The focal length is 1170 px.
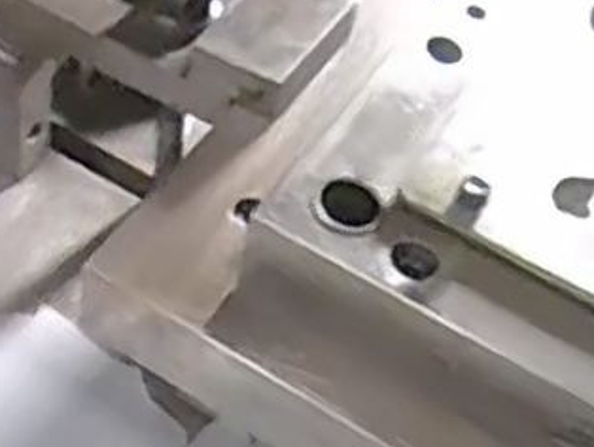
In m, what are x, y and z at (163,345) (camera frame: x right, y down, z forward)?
(-0.059, 0.054, 0.514)

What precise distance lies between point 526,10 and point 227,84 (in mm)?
149

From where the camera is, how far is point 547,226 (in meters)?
0.494

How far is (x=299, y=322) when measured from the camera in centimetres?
49.6

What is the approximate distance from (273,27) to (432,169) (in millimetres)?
137

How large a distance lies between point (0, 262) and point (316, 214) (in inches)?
10.96

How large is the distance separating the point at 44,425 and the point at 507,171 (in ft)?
0.927

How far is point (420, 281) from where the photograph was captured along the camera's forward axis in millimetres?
471

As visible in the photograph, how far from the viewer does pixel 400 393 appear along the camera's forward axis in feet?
1.609

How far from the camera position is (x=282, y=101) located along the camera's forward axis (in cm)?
60.1

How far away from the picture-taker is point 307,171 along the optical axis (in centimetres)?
49.9

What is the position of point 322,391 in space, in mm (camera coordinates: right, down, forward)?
(11, 71, 500)

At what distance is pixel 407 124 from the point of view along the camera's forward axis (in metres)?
0.525

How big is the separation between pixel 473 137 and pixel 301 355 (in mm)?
122

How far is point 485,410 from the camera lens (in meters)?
0.478

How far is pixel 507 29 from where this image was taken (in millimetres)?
577

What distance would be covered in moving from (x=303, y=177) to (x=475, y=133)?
0.082 metres

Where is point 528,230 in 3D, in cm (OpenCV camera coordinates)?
(9.4, 0.3, 49.2)
